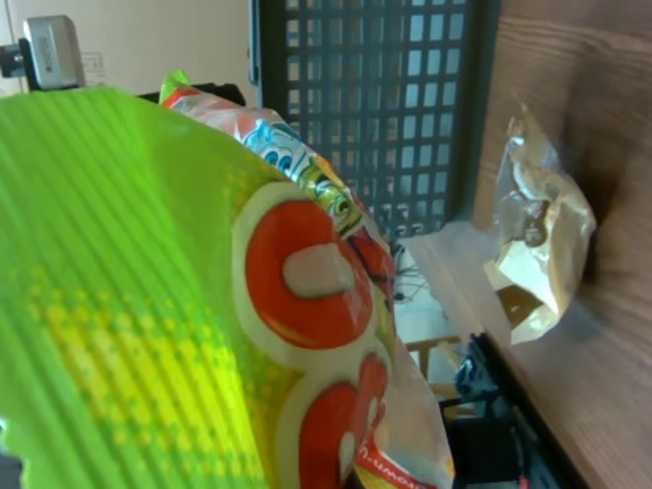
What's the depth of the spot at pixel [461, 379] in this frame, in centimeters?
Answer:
The depth is 66 centimeters.
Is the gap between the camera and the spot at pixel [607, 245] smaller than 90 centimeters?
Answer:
yes
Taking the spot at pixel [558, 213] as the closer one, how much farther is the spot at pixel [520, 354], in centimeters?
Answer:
It's 15 centimeters deeper.
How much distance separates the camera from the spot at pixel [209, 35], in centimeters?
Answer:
99 centimeters, roughly.
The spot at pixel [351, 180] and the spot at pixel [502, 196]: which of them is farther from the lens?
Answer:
Probably the spot at pixel [351, 180].
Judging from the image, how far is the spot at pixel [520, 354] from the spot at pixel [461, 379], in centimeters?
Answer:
Roughly 11 centimeters.
